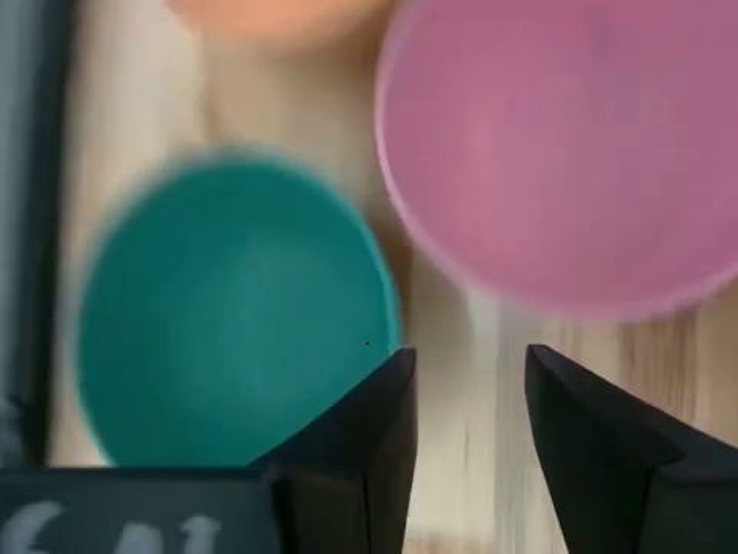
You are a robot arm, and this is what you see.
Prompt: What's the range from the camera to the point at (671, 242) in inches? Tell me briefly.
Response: Depth: 6.5 inches.

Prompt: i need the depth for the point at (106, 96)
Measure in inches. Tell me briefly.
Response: Roughly 12.5 inches.

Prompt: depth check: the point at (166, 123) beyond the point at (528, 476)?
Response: Yes.

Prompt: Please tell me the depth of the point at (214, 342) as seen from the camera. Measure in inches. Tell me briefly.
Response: 10.8 inches from the camera.

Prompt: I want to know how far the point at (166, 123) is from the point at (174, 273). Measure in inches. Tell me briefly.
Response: About 4.0 inches, straight-line.

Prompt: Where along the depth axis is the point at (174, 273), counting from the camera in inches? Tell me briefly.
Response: Close to 10.0 inches.

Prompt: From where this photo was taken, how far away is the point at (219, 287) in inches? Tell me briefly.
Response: 10.6 inches, roughly.

